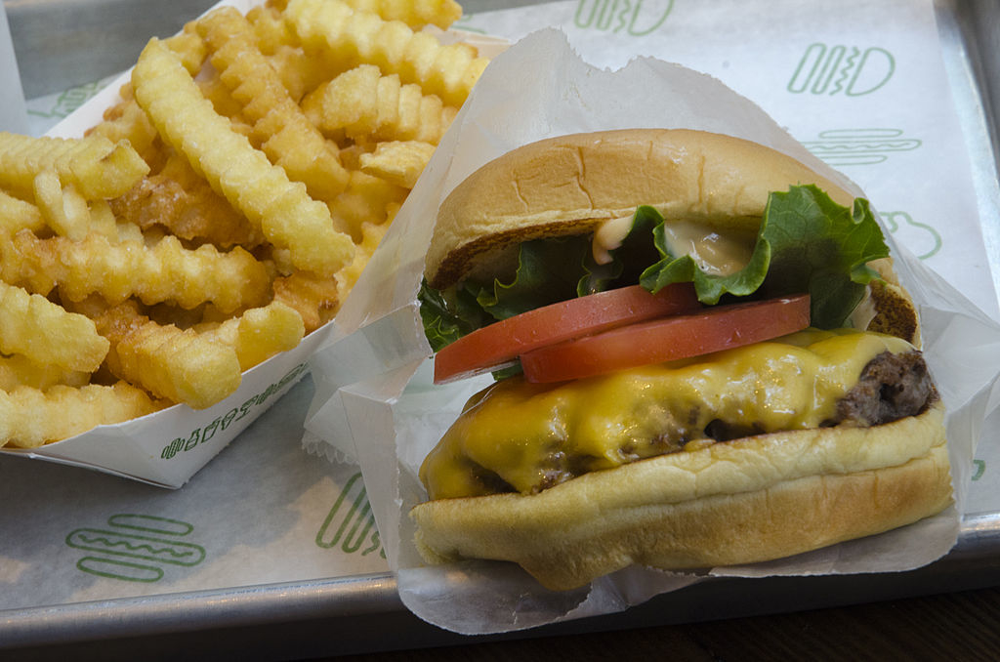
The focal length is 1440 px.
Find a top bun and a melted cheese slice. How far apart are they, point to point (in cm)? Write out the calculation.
Top bun: pixel (607, 189), depth ≈ 27.6 cm
Melted cheese slice: pixel (644, 413), depth ≈ 26.1 cm
Gap across the image ≈ 4.2 cm
Depth gap = 27.6 - 26.1 = 1.5 cm
Distance = √(gap across the image² + depth gap²) = √(4.2² + 1.5²) = 4.5 cm
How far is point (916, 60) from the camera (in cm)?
43.4
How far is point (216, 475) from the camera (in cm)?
35.6
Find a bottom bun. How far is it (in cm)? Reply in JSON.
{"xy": [707, 504], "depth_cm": 25.8}
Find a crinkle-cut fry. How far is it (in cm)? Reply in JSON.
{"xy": [236, 164], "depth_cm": 33.2}
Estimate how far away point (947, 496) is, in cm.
27.3
